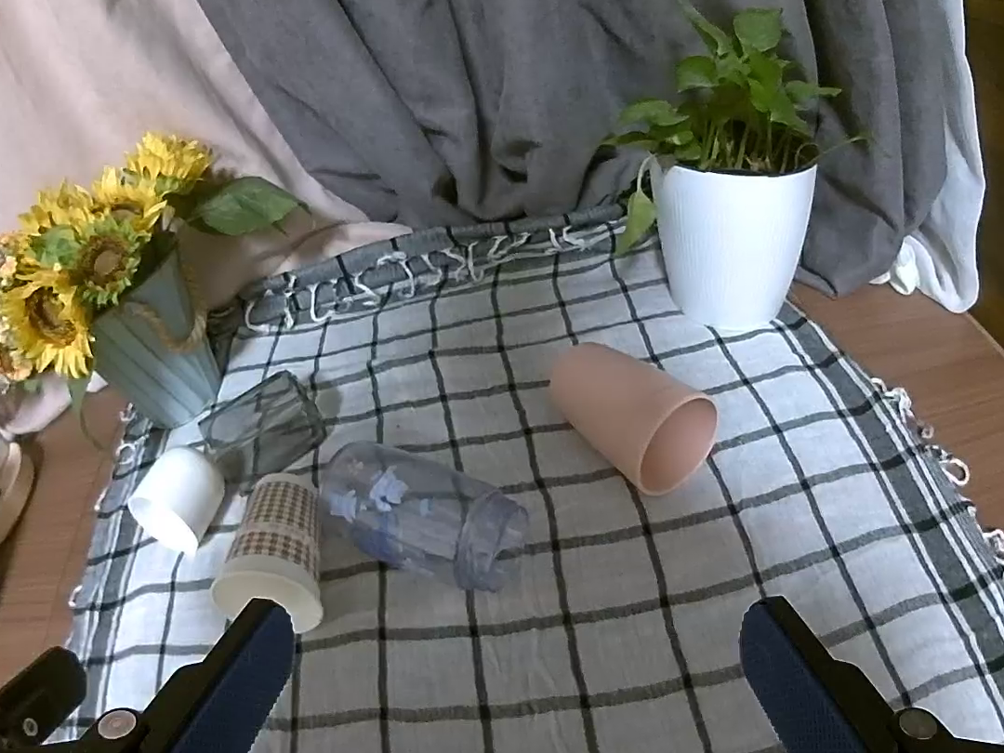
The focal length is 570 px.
To place the checked cloth at x=555, y=733 at the sunflower pot at x=160, y=357, the robot would have to move it horizontally to the left in the image.
The white cup at x=178, y=496 lies, in relation to the checked cloth at x=555, y=733, on the left side of it in the image.
The vertical direction in the picture that takes the white plant pot at x=736, y=241 to the sunflower pot at x=160, y=357 is down.
